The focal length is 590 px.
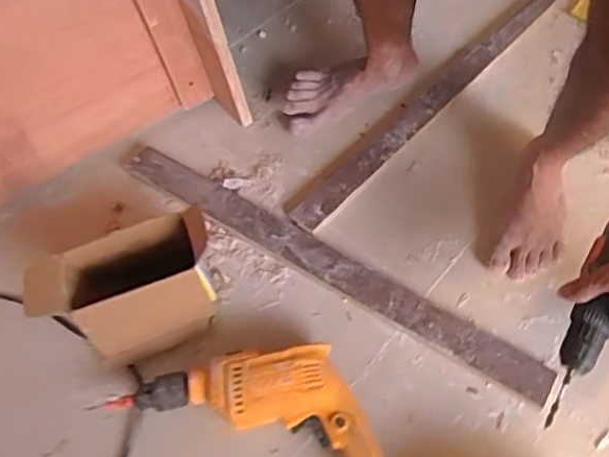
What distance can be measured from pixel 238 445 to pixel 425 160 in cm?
49.5

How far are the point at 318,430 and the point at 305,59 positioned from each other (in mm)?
707

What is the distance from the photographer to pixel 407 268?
85.5cm

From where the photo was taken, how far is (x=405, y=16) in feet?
2.570

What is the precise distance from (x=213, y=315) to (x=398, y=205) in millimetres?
311

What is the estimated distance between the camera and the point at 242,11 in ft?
4.266

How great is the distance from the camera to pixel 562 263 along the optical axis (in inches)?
32.26

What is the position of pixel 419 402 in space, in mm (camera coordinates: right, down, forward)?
(152, 217, 761)

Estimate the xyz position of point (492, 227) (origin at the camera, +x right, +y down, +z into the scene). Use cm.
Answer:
(29.1, 0.0, 86.8)

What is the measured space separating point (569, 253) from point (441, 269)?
19.6 centimetres

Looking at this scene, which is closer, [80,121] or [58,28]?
[58,28]

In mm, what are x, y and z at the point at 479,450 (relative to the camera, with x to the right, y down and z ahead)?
(217, 268, 722)

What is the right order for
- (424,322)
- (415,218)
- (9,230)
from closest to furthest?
(424,322), (415,218), (9,230)

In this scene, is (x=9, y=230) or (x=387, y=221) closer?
(x=387, y=221)

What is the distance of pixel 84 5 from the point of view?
0.849 m

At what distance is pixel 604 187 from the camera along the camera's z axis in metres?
0.874

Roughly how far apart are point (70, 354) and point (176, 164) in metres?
0.300

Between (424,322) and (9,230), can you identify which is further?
(9,230)

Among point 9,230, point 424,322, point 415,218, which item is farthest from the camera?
point 9,230

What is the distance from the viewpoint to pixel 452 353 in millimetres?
767

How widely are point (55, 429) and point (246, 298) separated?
0.259 meters

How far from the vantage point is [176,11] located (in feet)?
2.939

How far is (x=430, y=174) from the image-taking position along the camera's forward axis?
0.945 metres
